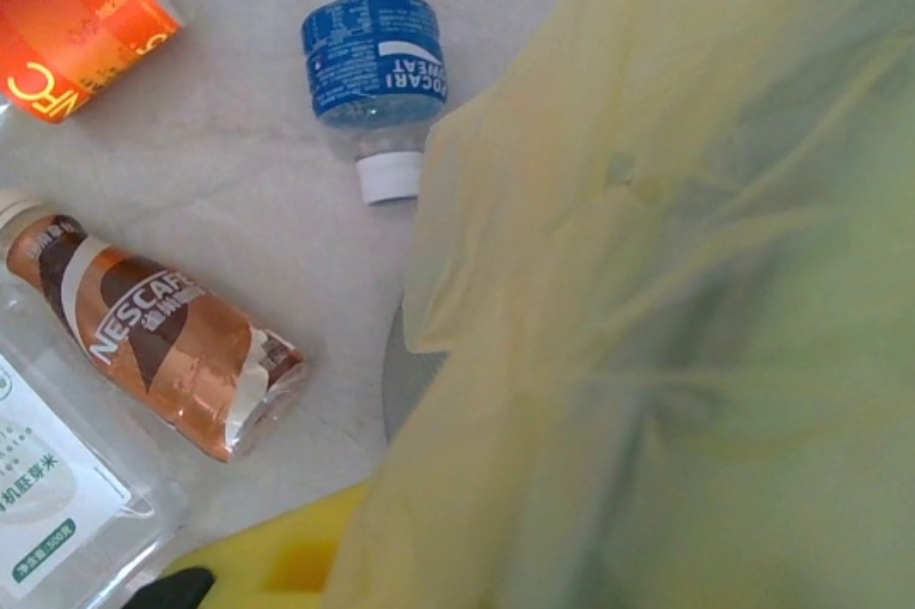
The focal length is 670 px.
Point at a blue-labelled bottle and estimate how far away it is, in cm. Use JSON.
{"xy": [376, 70], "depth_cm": 28.8}
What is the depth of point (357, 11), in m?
0.29
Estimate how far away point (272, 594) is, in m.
0.06
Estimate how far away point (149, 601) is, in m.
0.06
